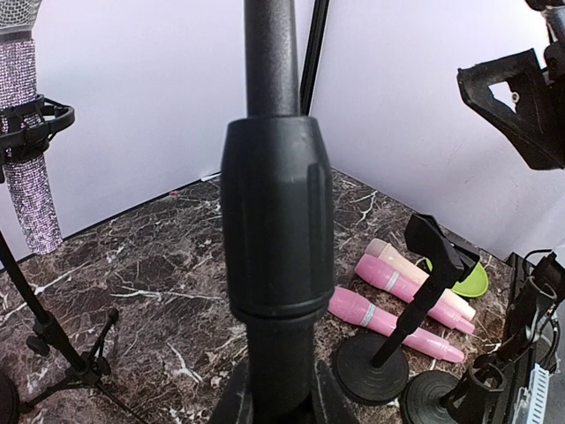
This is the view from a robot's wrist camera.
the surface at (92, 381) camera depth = 0.244 meters
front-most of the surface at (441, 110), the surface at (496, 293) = the surface at (496, 293)
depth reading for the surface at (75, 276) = 0.410 meters
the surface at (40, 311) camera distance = 0.182 meters
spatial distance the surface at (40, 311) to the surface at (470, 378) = 0.340 meters
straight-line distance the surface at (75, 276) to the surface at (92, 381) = 0.224 meters
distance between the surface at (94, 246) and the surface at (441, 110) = 0.809 meters
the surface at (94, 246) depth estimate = 0.470 meters
